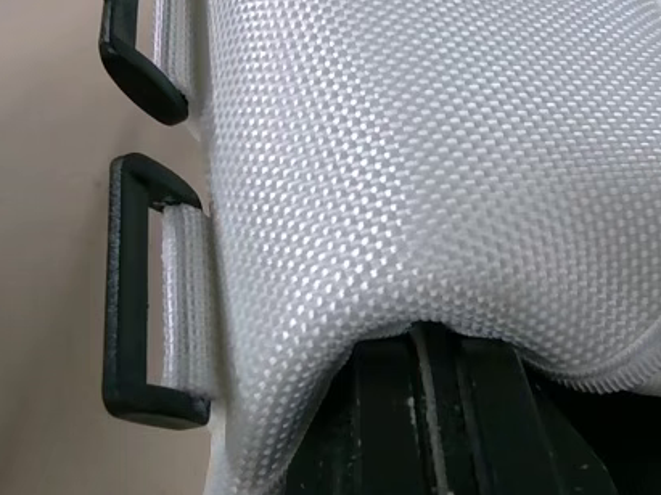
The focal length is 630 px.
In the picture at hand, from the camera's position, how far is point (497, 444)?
60mm

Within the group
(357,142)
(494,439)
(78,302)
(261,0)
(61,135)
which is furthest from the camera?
(61,135)

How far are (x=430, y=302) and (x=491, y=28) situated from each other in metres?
0.050

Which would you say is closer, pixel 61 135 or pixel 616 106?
pixel 616 106

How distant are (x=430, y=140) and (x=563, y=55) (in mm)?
34

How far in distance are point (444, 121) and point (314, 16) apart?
0.029 meters

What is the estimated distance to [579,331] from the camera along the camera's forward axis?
7.5cm

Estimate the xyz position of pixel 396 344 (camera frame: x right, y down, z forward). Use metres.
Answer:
(0.007, 0.011, 0.069)

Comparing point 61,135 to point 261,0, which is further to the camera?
point 61,135

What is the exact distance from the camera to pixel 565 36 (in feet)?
0.332

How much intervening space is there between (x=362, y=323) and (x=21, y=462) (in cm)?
8.7

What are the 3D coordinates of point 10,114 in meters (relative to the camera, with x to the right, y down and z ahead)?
(-0.100, -0.041, 0.205)

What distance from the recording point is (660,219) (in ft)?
0.265

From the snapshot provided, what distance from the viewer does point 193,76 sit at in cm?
10.8

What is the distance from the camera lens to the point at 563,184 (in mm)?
79

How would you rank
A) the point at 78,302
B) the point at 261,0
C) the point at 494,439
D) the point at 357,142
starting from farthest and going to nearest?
the point at 78,302 → the point at 261,0 → the point at 357,142 → the point at 494,439

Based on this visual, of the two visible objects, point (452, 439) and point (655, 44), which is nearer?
point (452, 439)

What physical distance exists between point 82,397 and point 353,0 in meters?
0.092

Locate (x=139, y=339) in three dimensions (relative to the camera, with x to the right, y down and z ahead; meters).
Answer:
(-0.021, 0.010, 0.070)

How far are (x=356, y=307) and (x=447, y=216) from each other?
1.5cm

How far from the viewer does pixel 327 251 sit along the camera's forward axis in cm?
7.3

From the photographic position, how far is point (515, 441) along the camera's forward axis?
0.060m

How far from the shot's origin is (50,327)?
14.3cm
